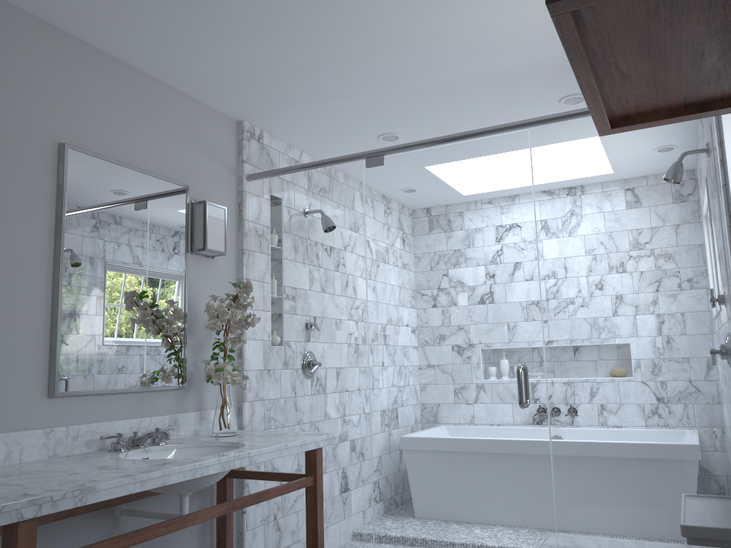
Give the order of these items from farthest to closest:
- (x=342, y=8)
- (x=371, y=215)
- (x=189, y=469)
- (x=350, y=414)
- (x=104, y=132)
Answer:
(x=371, y=215) → (x=350, y=414) → (x=104, y=132) → (x=342, y=8) → (x=189, y=469)

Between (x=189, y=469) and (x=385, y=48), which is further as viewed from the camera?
(x=385, y=48)

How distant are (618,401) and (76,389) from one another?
5248mm

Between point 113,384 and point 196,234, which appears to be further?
point 196,234

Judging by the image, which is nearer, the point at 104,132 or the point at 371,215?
the point at 104,132

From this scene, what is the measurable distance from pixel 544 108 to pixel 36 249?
8.54 feet

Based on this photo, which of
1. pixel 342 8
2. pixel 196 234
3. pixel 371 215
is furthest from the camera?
pixel 371 215

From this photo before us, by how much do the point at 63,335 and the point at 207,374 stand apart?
76 centimetres

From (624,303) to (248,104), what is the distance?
488 centimetres

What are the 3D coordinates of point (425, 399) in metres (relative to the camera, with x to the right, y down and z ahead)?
(0.65, 1.38, 6.91)

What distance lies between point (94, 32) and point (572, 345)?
5.42 meters

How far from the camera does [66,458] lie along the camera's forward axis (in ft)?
7.55

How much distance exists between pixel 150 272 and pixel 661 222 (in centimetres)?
603

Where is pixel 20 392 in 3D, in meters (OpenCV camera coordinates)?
(-1.22, 0.42, 2.24)

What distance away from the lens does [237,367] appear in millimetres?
3049

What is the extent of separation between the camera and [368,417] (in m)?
6.26

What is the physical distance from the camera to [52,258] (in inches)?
94.8

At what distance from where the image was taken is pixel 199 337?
3.09 m

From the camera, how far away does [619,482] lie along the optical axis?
5235 mm

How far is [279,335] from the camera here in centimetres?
639

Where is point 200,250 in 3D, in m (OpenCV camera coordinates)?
(-0.80, -0.11, 3.07)

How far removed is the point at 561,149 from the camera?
7.72 m

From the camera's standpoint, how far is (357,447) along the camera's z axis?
6.04 m
